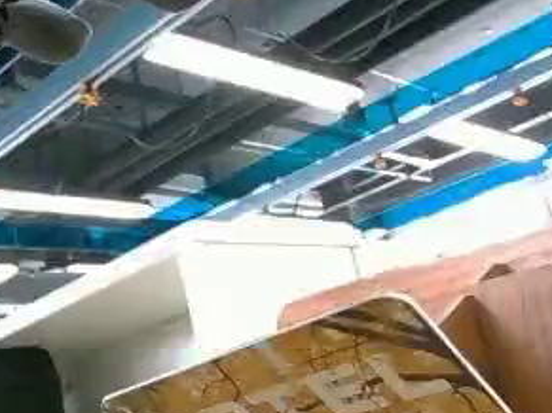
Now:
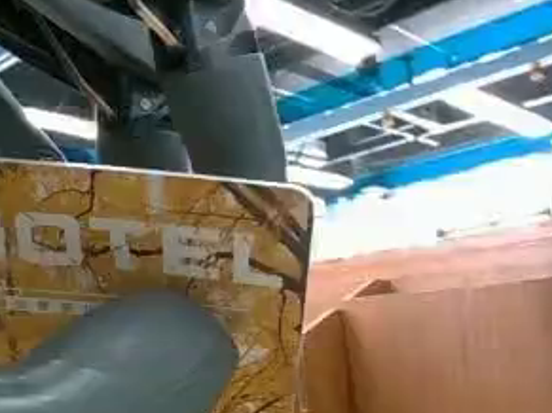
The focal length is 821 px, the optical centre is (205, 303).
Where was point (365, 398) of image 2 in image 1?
[513, 382]
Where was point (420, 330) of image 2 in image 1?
out of view
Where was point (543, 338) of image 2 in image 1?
out of view
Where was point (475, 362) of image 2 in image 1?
out of view
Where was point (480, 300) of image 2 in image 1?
out of view
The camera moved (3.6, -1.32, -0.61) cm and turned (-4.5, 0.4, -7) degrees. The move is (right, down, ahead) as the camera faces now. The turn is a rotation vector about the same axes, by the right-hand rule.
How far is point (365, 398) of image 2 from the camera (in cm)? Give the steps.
In image 1: (513, 382)
Lens distortion: small
Corrected for the turn = (513, 382) rotated by (4.5, -0.4, 7) degrees = (497, 354)
Parallax in x = 497 - 365 = 132 px
Pixels from centre = 497 - 205 = 292 px
Depth = (focal length * move right - pixels from centre * move ahead) / parallax = (821 * 3.6 - 292 * (-0.61)) / 132 = (2955.6 - (-178.12)) / 132 = 3133.72 / 132 = 23.7 cm
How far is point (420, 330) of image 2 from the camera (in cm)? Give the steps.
In image 1: out of view, so can't triangulate
Estimated depth ≈ 22.3 cm
